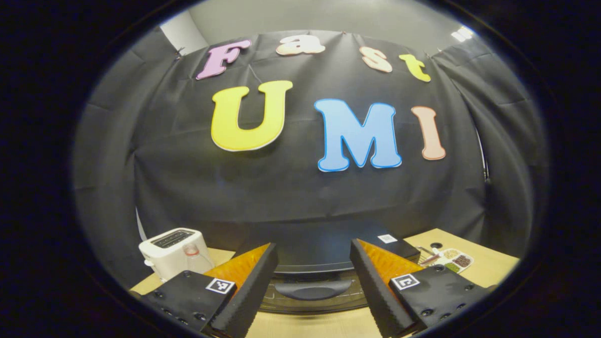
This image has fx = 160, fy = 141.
Seen from the camera, which is farther off, the point at (348,144) or the black electric oven seen at (317,258)? Answer: The point at (348,144) is further away.
I'm trying to figure out how much farther back the point at (269,213) is than the point at (263,289). Any idea? Answer: Just about 0.476 meters.
does the point at (206,259) exceed 0.77 meters in distance from the camera
(yes/no) Answer: no
i need the depth for the point at (403,78) Answer: Roughly 0.641 meters from the viewpoint.
At what distance from the camera does the point at (186,221) appear? Answer: Its depth is about 0.541 meters.
Find the real distance, not the image one, between the point at (348,144) and the black electric oven seen at (317,258). Answer: Approximately 0.470 meters.
Camera-to-point at (334,124) range? Answer: About 0.591 meters.
